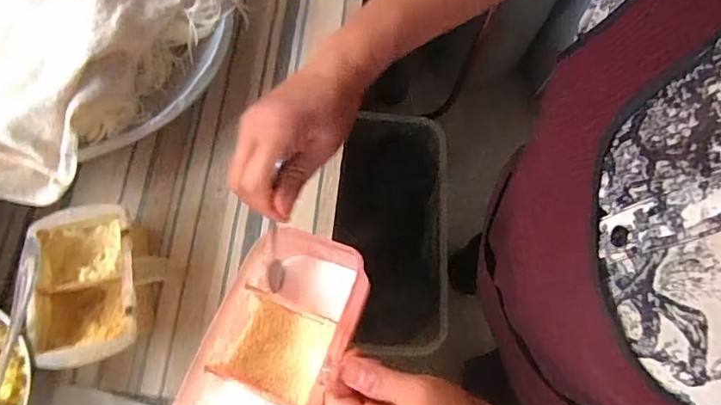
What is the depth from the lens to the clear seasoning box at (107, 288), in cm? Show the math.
Edges: (96, 205), (96, 363)
Physical size across the view: about 16.1 cm
Apparent size = 363 - 205 = 158 px
Focal length: about 490 px
Depth = focal length * physical size / apparent size = 490 * 16.1 / 158 = 49.9 cm
